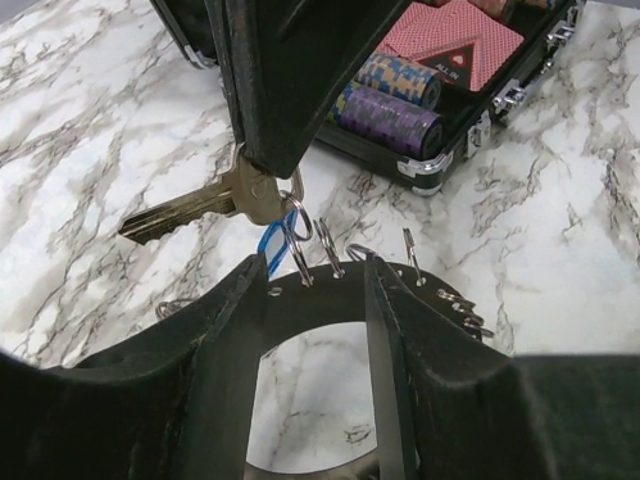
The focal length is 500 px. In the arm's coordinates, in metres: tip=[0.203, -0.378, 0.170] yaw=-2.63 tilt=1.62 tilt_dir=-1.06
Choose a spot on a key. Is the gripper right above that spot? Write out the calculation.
Key: pixel (246, 190)
Going straight down, the gripper lands at: (351, 438)
Error right in the image ≈ -0.016 m
Error up in the image ≈ 0.009 m
Image right, in the arm's axes = (cos(yaw), sin(yaw)) = (cos(-2.63), sin(-2.63)) = (-0.872, -0.490)
Image up, in the arm's axes = (-sin(yaw), cos(yaw)) = (0.490, -0.872)
Move = error right × image right + error up × image up = -0.016 × (-0.872, -0.490) + 0.009 × (0.490, -0.872) = (0.018, 0.000) m
Goal = tip + move = (0.203, -0.378) + (0.018, 0.000) = (0.221, -0.378) m
Distance to move = √(0.018² + 0.000²) = 0.018 m
Lined up (within 0.02 m)? 0.018 < 0.02, so yes
